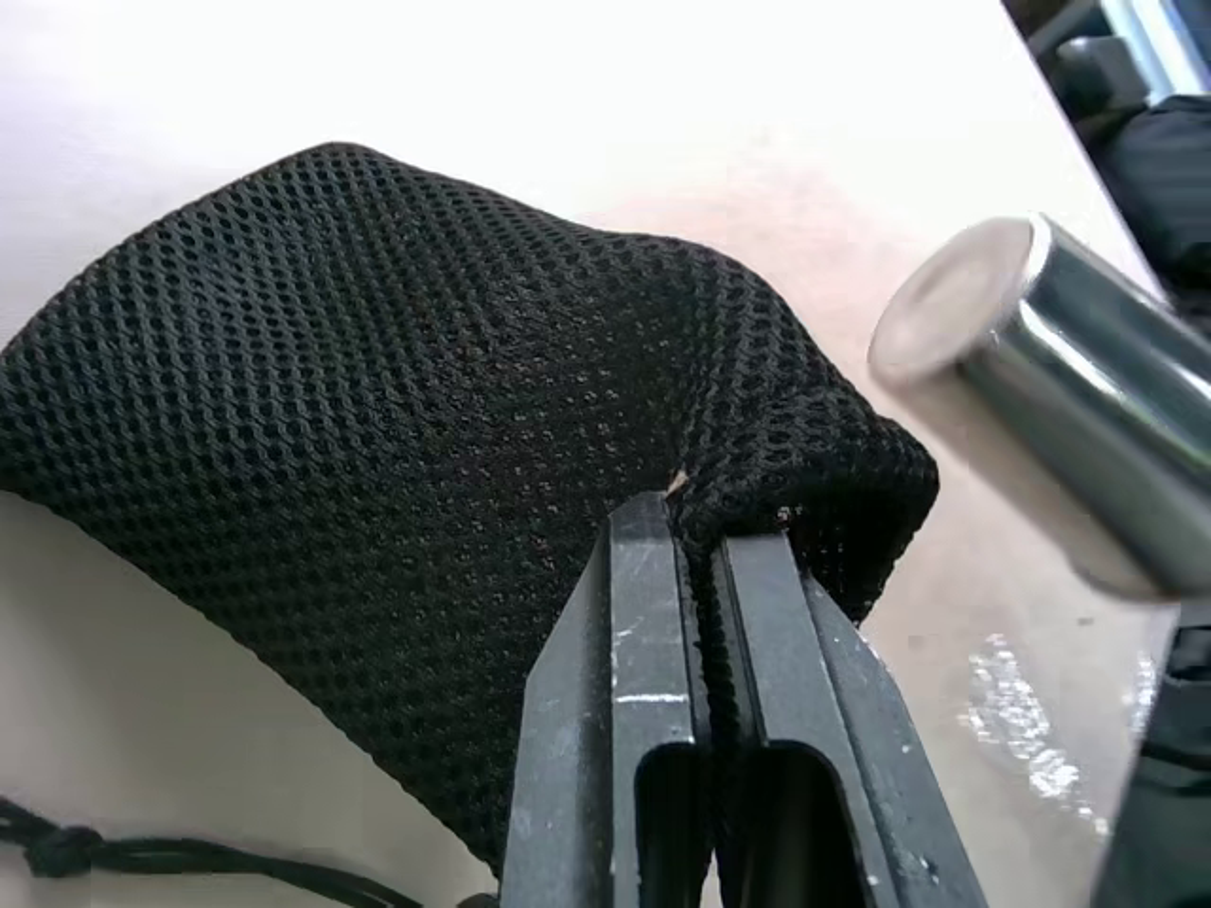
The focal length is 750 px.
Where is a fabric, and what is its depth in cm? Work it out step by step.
Position in the image: (419, 419)
Edge pixels: (284, 677), (627, 234)
Span in the image = √((627 − 284)² + (677 − 234)²) = 560 px
Actual span ≈ 8.2 cm
Distance = focal length × actual span ÷ span in the image = 750 × 8.2 ÷ 560 = 11.0 cm
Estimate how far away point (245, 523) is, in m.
0.107
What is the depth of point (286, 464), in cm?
10.8
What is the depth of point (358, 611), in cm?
10.1
